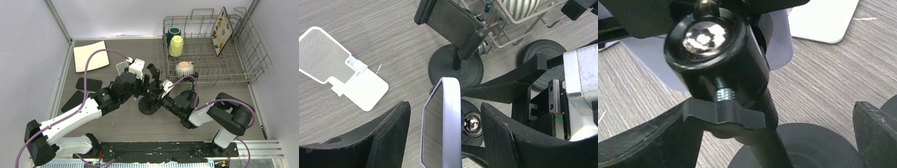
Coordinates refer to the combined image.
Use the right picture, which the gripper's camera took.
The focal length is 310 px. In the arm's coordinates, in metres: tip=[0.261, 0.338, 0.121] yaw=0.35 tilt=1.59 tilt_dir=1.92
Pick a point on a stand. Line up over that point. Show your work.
Stand: pixel (770, 147)
Spot straight below the gripper: (777, 109)
Offset right in the image ≈ -0.006 m
Offset up in the image ≈ -0.013 m
Image right, in the arm's axes = (cos(yaw), sin(yaw)) = (cos(0.35), sin(0.35)) = (0.939, 0.343)
Image up, in the arm's axes = (-sin(yaw), cos(yaw)) = (-0.343, 0.939)
Move = offset right · image right + offset up · image up = -0.006 · (0.939, 0.343) + (-0.013) · (-0.343, 0.939) = (-0.001, -0.014) m
New position = tip + move = (0.261, 0.338) + (-0.001, -0.014) = (0.260, 0.324) m
Distance to move = √((-0.001)² + (-0.014)²) = 0.014 m
Lined up already (within 0.02 m)? 0.014 < 0.02, so yes
